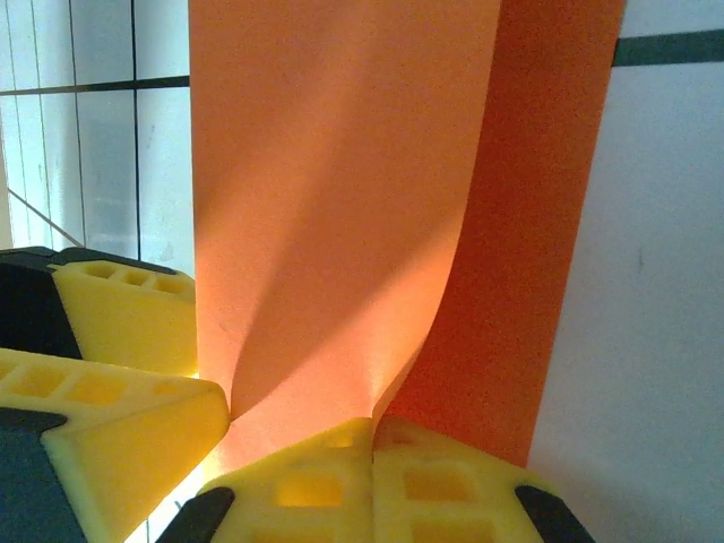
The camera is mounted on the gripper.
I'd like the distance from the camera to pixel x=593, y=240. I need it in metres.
~0.07 metres.
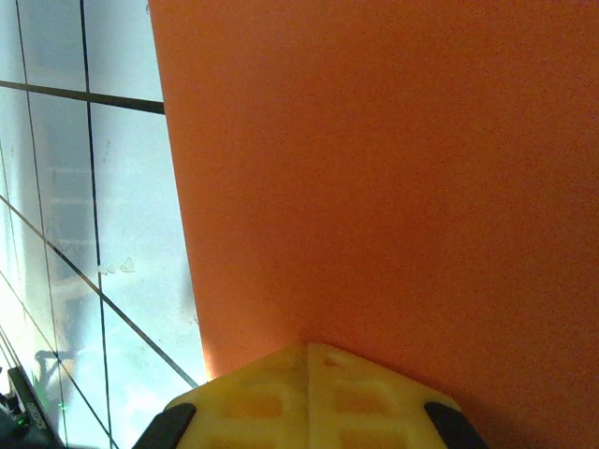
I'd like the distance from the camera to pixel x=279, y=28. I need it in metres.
~0.08 metres.
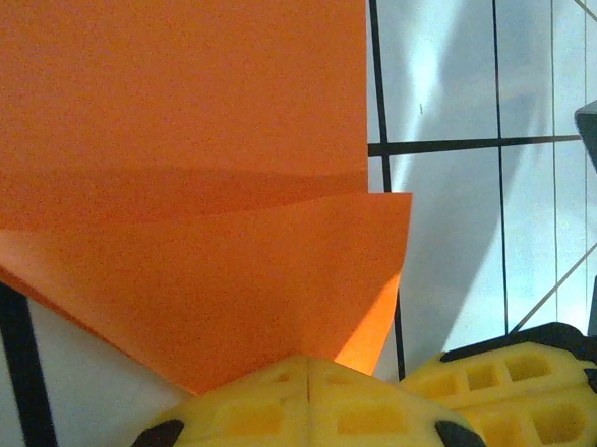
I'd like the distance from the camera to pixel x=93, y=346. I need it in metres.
~0.07 metres.
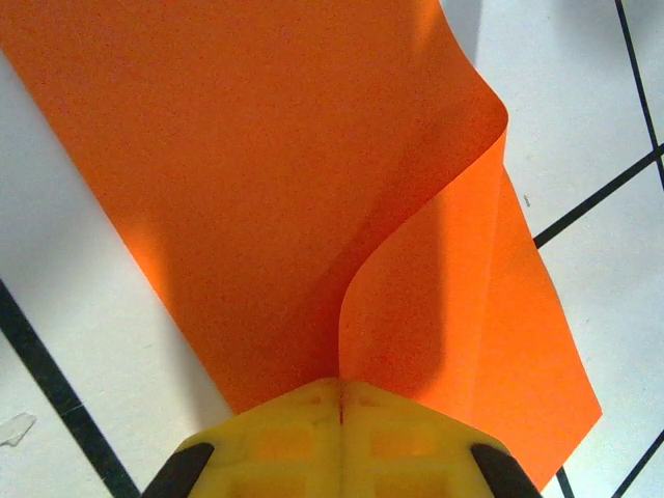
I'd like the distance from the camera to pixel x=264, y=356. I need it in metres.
~0.09 metres.
